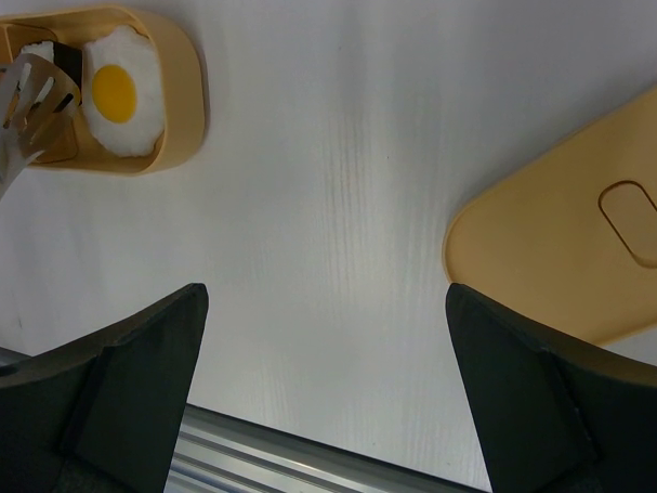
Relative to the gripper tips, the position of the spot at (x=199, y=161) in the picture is higher.
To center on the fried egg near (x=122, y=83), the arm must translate left.
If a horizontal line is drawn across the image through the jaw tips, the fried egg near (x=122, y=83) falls above it.
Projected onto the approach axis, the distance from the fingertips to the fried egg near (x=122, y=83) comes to 0.19 m.
